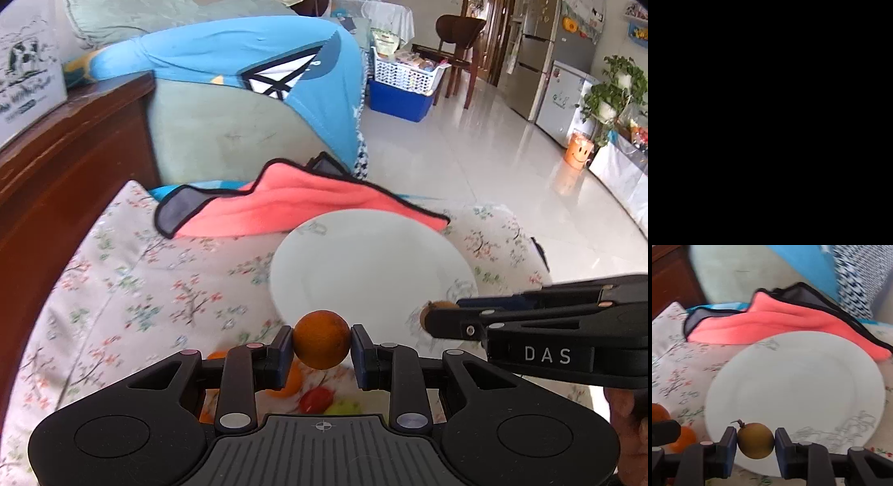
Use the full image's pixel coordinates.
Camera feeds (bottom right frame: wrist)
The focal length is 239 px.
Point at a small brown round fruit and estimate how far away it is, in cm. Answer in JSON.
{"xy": [756, 441], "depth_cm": 13.6}
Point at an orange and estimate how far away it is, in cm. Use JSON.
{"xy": [652, 413], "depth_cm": 18.3}
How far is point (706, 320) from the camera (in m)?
0.372
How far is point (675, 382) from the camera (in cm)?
35.0
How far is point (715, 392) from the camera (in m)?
0.294
